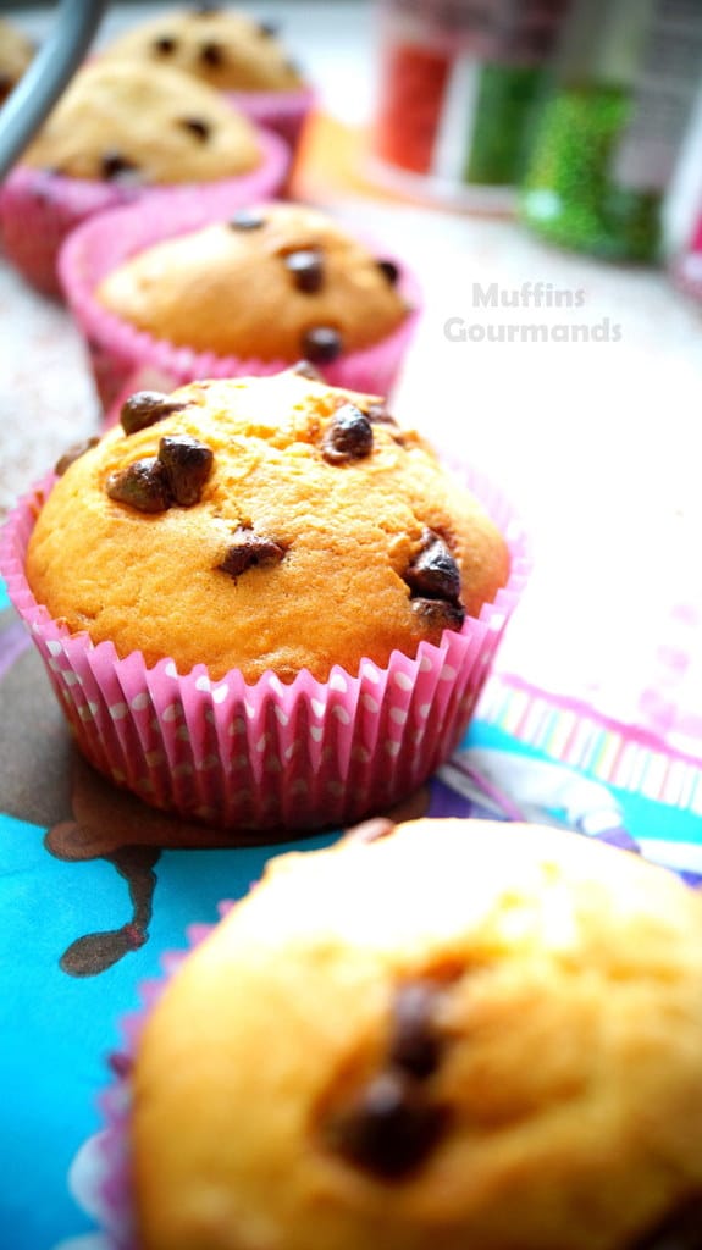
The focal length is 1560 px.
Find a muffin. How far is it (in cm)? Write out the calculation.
Position in the image: (237, 297)
Edge pixels: (65, 283), (418, 309)
Span in pixels = √((418 − 65)² + (309 − 283)²) = 354 px
Real span ≈ 6.3 cm
Depth = focal length × real span / span in pixels = 1560 × 6.3 / 354 = 27.8 cm
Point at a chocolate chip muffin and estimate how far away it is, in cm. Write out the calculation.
Position in the image: (263, 534)
Edge pixels: (34, 530), (502, 541)
Span in pixels = √((502 − 34)² + (541 − 530)²) = 468 px
Real span ≈ 6.4 cm
Depth = focal length × real span / span in pixels = 1560 × 6.4 / 468 = 21.3 cm
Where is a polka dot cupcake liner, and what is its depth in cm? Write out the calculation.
Position in the image: (186, 363)
Edge pixels: (61, 275), (401, 363)
Span in pixels = √((401 − 61)² + (363 − 275)²) = 351 px
Real span ≈ 6.4 cm
Depth = focal length × real span / span in pixels = 1560 × 6.4 / 351 = 28.4 cm
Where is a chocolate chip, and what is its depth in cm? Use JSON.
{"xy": [390, 1127], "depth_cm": 15.5}
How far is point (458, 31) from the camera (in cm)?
36.0
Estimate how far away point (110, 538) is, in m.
0.213
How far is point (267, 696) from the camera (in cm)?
20.3
